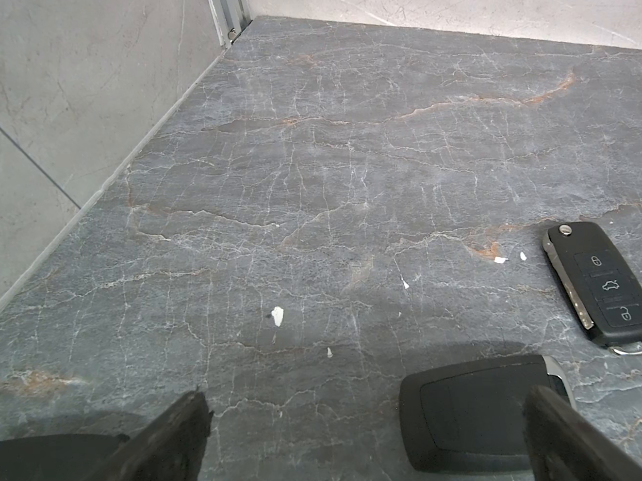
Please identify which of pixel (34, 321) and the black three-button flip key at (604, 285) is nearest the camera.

The black three-button flip key at (604, 285)

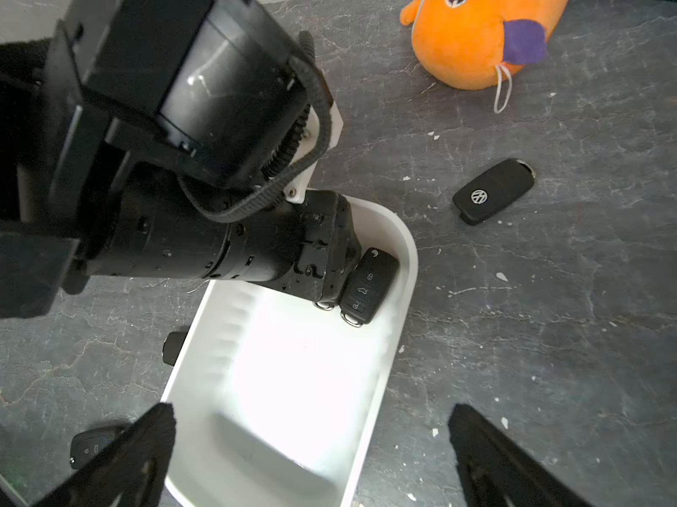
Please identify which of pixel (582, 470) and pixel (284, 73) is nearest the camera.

Pixel (284, 73)

